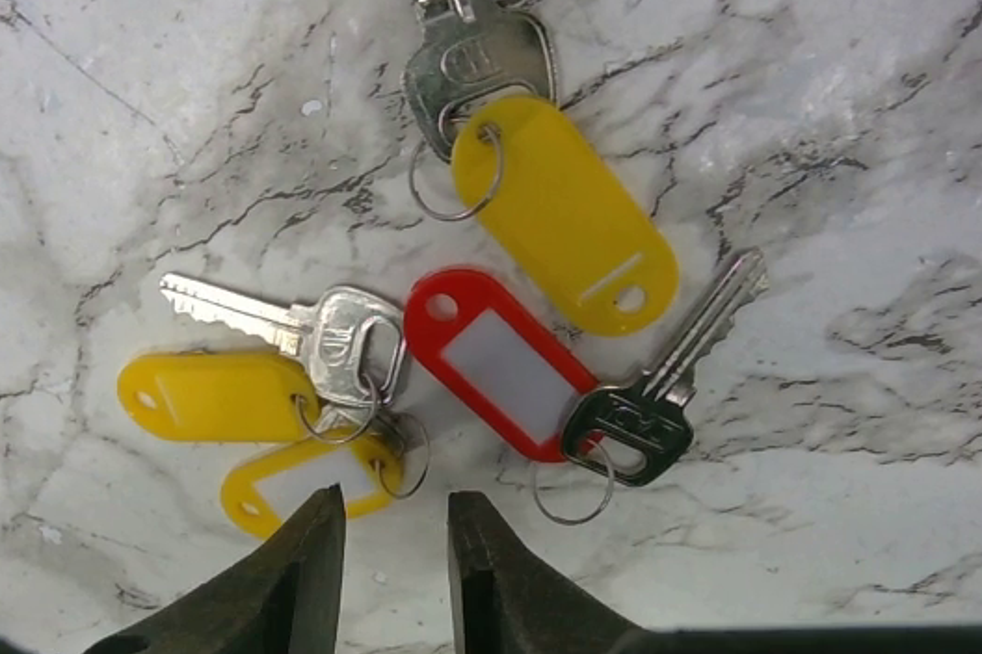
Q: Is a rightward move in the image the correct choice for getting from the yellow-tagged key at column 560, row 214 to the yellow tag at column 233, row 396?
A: no
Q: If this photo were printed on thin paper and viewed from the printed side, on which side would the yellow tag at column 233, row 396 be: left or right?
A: left
